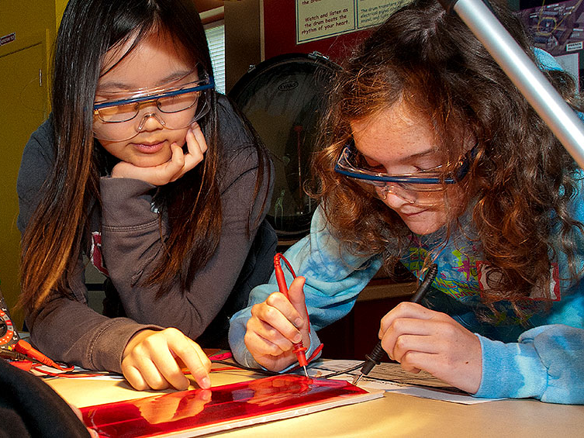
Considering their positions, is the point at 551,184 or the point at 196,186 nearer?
the point at 551,184

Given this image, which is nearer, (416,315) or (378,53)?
(416,315)

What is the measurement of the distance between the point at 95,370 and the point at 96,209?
0.36 metres

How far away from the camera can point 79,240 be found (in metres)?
1.17

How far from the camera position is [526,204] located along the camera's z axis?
0.89m

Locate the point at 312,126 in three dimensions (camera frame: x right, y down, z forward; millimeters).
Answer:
(63, -278, 2021)

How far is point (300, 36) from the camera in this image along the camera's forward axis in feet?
8.00

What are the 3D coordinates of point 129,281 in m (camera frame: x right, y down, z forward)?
(-0.29, 0.11, 1.18)

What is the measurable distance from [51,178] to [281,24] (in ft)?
5.05

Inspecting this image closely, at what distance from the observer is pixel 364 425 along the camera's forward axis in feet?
2.17

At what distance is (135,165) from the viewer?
1212mm

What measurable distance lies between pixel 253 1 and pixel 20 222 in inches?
60.3

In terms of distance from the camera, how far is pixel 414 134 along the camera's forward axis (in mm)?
876

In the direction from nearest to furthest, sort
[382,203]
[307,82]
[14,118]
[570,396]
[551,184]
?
[570,396], [551,184], [382,203], [307,82], [14,118]

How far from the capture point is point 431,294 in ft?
3.99

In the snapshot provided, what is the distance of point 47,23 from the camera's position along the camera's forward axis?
3.17m

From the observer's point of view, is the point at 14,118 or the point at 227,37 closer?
the point at 227,37

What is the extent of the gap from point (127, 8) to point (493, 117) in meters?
0.62

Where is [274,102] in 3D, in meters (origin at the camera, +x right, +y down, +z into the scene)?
(-0.06, -0.37, 2.14)

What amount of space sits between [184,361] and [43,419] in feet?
1.54

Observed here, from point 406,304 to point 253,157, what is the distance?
539 mm

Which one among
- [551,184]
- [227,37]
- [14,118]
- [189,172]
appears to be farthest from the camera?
[14,118]

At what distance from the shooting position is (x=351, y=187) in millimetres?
1061
